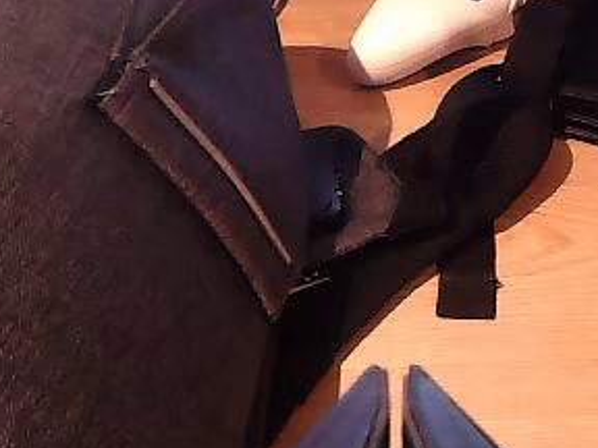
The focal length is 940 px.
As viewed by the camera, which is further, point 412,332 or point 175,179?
point 412,332

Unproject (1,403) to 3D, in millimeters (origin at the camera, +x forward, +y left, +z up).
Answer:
(246, 74, -45)

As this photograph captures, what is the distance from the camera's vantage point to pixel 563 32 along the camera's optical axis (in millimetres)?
505

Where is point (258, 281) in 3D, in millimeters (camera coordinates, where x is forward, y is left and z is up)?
(358, 15, -22)

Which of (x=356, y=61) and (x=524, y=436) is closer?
(x=524, y=436)

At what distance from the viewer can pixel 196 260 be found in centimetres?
32.3

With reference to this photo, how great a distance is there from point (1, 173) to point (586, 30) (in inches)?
13.68

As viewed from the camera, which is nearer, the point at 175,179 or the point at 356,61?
the point at 175,179

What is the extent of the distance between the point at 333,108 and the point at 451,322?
0.17 metres

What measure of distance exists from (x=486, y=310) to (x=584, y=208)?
0.08m

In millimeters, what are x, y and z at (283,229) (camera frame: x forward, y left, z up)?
(381, 6, -2)

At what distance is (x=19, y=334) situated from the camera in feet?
0.84

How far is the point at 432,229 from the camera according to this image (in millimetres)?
452

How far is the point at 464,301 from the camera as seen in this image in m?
0.43

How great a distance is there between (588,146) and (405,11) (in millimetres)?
128

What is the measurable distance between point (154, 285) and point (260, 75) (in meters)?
0.12

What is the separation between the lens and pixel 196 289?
0.32m

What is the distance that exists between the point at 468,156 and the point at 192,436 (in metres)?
0.23

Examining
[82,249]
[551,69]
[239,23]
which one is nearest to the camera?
[82,249]

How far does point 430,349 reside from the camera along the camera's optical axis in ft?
1.38

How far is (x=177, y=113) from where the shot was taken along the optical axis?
0.33 meters

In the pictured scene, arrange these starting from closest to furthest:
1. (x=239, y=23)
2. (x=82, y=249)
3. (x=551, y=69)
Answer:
(x=82, y=249) < (x=239, y=23) < (x=551, y=69)

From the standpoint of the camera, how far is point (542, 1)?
0.53m
